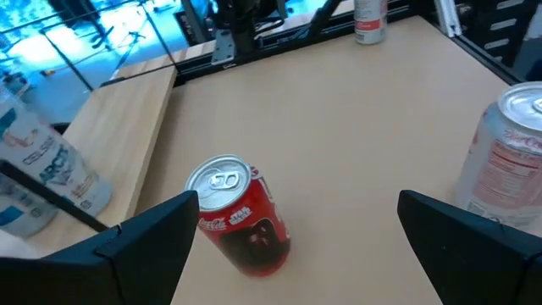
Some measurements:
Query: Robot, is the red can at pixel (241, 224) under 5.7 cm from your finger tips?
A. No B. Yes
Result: A
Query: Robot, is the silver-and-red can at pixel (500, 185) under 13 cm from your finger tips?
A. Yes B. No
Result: B
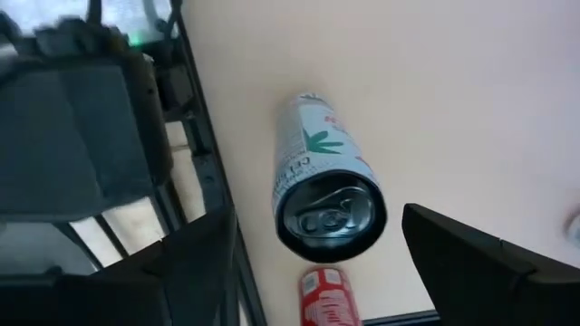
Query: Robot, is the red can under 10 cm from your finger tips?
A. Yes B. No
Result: B
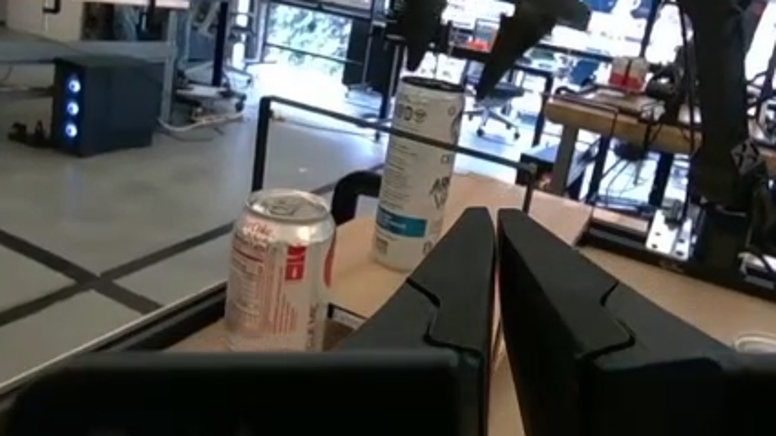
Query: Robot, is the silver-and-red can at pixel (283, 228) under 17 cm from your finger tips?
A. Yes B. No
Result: B
